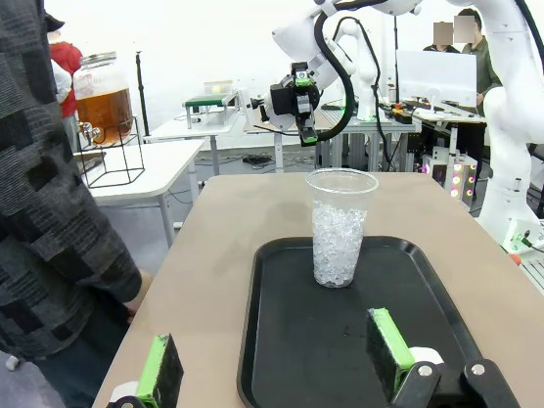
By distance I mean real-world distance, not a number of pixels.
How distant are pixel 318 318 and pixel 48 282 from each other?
36.7 cm

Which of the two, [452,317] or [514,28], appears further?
[514,28]

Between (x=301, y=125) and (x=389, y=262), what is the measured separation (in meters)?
0.280

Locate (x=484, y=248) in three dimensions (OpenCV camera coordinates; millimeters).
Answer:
(379, 74, 548)

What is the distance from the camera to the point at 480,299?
0.426 m

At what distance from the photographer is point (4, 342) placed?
0.413 meters

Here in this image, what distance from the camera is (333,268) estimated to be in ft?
1.490

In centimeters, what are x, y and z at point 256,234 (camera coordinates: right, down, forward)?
(-2.7, 5.4, 62.7)

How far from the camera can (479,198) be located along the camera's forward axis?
2754mm

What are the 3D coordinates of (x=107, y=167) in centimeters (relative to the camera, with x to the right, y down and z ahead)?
(-54.2, -12.4, 108.0)

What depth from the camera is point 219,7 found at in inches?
120.56

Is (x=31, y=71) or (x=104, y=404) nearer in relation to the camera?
(x=104, y=404)

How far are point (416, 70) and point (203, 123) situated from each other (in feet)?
5.130

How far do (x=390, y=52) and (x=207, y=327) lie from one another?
11.428ft

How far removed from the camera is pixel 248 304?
0.424 meters

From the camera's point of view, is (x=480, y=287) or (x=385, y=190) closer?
(x=480, y=287)

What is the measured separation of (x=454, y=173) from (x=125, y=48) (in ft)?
10.582

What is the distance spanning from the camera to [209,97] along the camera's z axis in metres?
2.330

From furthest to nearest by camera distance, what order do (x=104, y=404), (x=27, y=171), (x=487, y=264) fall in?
(x=487, y=264)
(x=27, y=171)
(x=104, y=404)

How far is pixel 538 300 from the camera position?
40.5cm

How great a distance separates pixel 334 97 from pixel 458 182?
1323 millimetres

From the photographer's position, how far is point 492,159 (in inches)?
29.23

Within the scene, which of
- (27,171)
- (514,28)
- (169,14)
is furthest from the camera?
(169,14)
